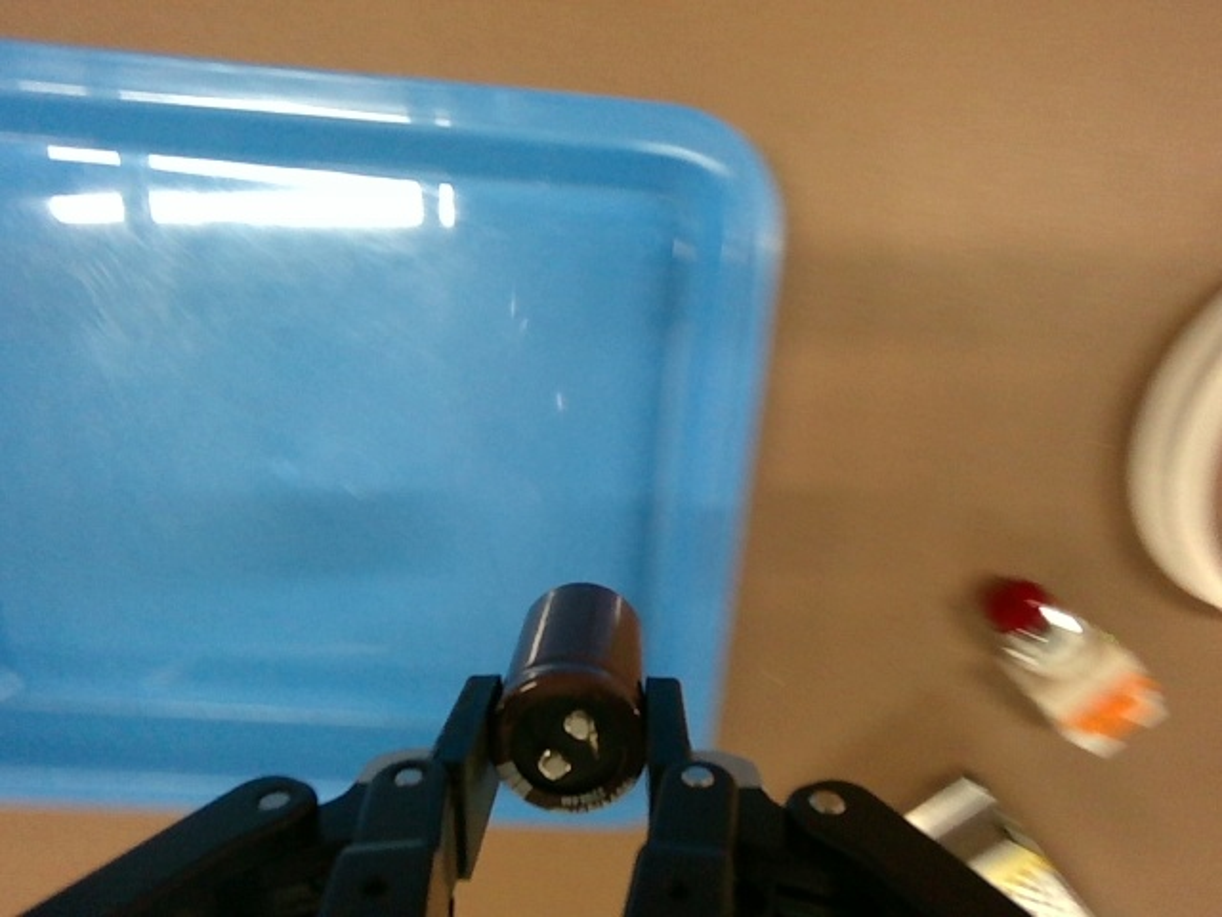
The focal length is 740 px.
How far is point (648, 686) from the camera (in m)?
0.153
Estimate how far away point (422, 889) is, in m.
0.085
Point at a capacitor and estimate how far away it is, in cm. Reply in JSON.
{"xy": [571, 700], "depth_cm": 13.5}
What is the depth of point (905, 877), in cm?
9.3
